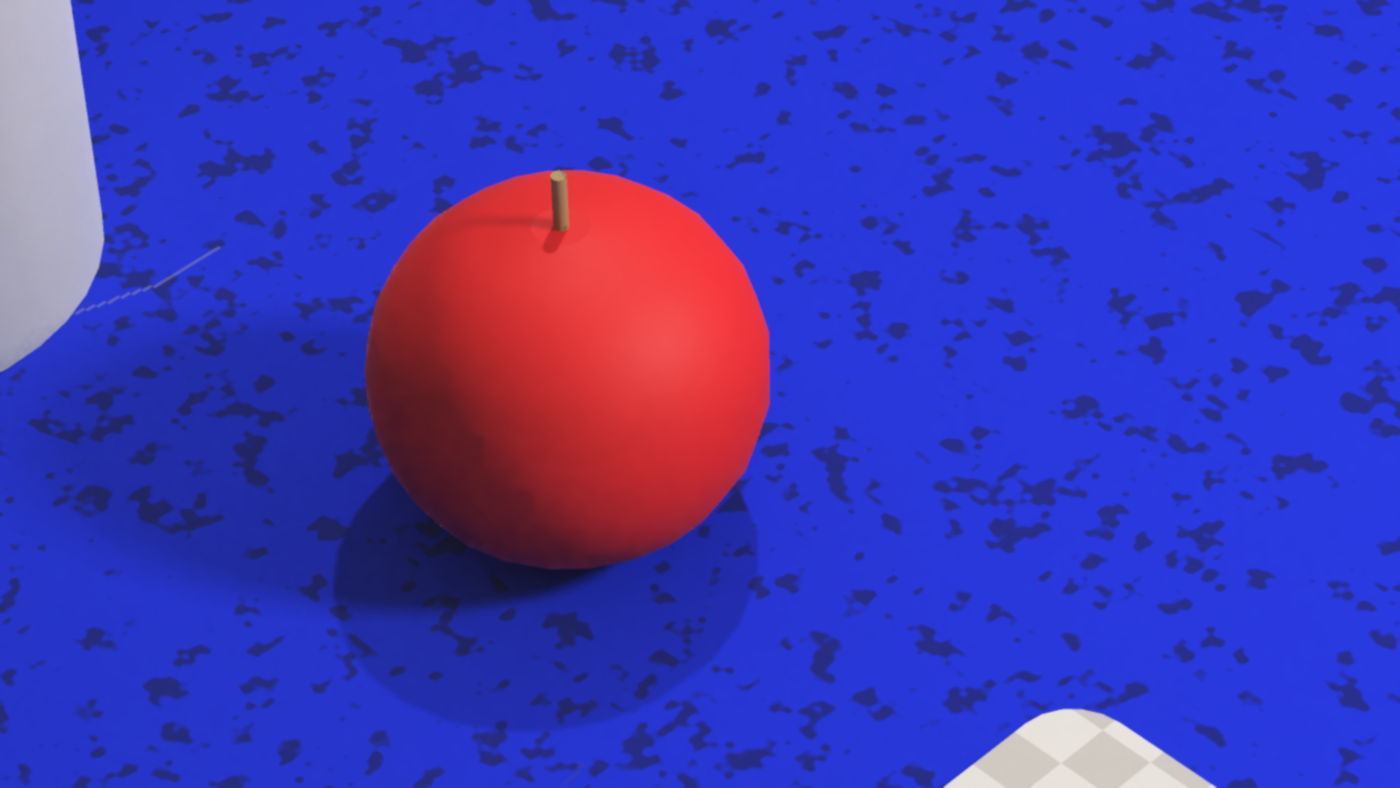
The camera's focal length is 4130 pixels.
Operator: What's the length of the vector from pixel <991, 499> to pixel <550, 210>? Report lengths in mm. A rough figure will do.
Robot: 93 millimeters
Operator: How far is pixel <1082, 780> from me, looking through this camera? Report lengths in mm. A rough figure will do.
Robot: 639 millimeters
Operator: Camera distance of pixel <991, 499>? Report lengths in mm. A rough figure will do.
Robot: 686 millimeters
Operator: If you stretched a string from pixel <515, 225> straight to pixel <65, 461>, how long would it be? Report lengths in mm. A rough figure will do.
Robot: 100 millimeters
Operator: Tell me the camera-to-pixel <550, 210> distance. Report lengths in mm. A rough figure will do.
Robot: 650 millimeters
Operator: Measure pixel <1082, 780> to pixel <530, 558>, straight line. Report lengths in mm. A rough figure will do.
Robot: 94 millimeters
